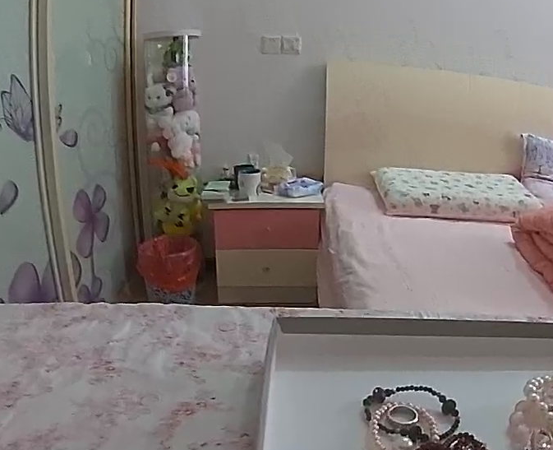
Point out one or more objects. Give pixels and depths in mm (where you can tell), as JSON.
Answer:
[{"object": "pink bed", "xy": [453, 267], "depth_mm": 1402}, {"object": "ring", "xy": [391, 423]}, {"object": "nightstand", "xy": [269, 243], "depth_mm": 2071}]

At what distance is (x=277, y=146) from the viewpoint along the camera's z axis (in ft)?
7.61

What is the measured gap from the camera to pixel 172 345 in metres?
0.42

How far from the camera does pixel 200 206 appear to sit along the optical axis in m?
2.15

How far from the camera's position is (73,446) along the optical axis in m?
0.29

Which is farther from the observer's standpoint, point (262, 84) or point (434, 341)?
point (262, 84)

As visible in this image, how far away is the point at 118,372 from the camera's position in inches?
14.85

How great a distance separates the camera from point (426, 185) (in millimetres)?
1948

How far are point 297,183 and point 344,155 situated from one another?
261mm

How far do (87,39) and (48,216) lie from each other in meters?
0.71

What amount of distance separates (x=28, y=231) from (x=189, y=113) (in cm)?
93.3

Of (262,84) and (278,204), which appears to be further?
(262,84)

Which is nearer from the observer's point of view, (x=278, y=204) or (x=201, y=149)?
(x=278, y=204)

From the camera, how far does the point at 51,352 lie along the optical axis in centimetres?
40.6

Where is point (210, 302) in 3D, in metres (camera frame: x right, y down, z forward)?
(-0.290, 0.334, 2.196)

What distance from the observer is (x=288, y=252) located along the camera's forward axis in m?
2.07

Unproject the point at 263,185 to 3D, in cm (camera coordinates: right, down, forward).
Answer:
(-5.7, -17.0, 216.7)

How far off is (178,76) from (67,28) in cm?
57.9
